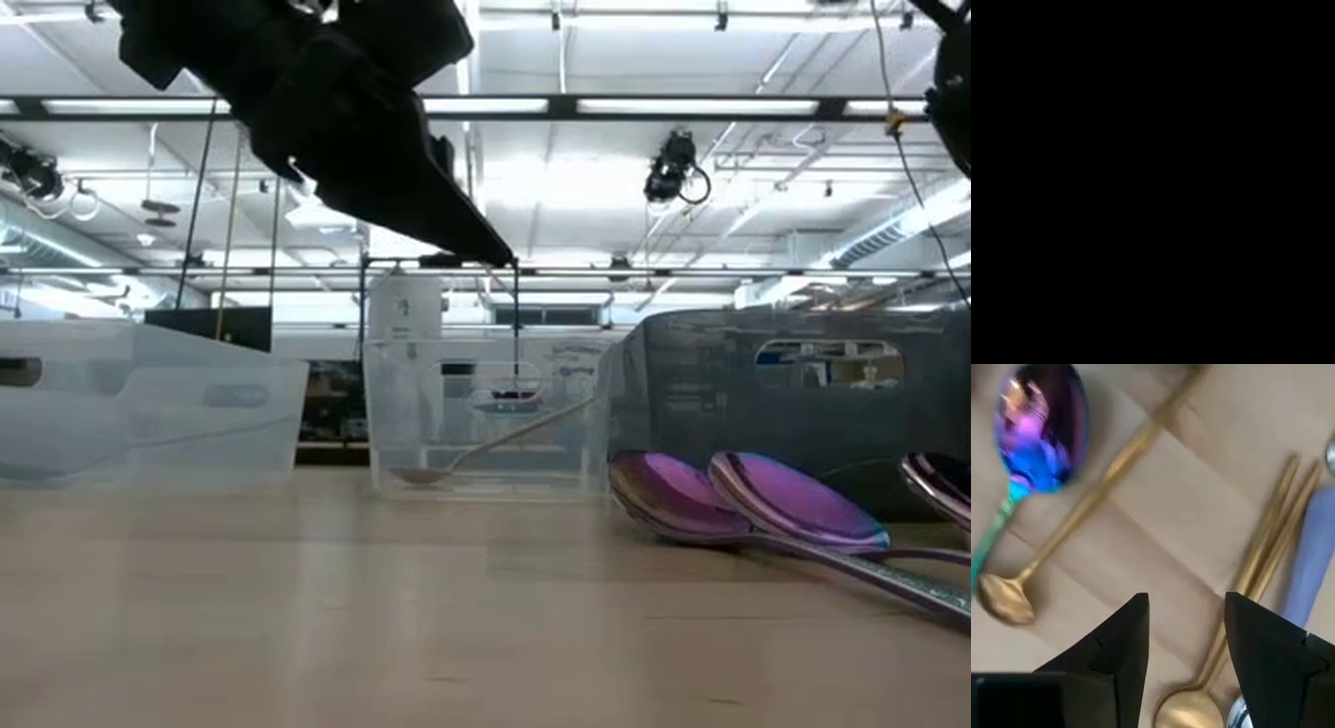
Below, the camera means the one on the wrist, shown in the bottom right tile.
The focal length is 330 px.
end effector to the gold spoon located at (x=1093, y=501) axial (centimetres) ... 6
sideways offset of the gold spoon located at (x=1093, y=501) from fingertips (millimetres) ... left 44
